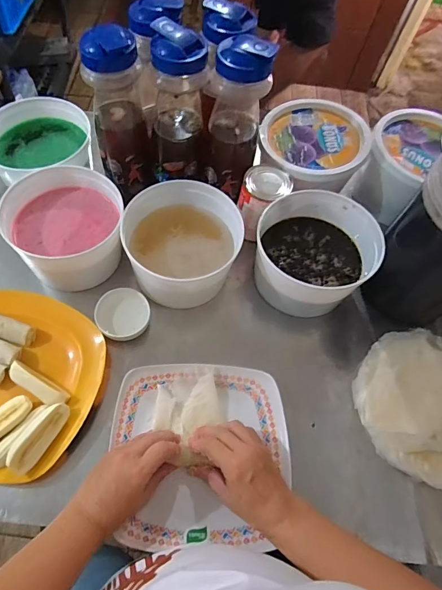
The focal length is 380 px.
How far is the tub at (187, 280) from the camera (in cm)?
57.2
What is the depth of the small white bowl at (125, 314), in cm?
55.7
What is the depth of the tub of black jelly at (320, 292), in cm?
57.4
